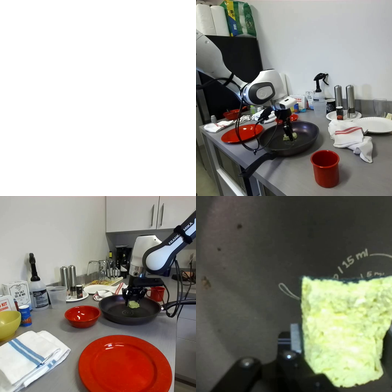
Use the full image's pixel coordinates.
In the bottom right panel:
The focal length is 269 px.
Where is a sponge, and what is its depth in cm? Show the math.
Position in the image: (348, 317)
Edge pixels: (302, 332), (386, 331)
Apparent span = √((386 − 302)² + (332 − 331)²) = 84 px
True span ≈ 4.8 cm
Distance = focal length × true span / apparent span = 269 × 4.8 / 84 = 15.4 cm
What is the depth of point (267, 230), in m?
0.167
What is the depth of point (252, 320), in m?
0.199
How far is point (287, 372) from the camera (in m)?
0.113
